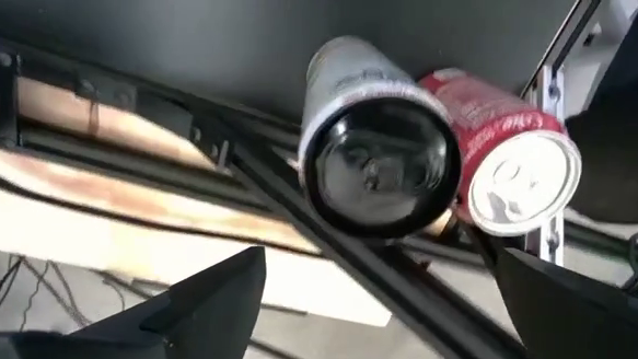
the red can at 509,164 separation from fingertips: 3.5 inches
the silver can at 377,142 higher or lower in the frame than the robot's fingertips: Higher
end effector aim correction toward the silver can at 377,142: Left: 0.0 inches and up: 1.3 inches
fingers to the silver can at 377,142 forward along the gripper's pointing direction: 0.6 inches
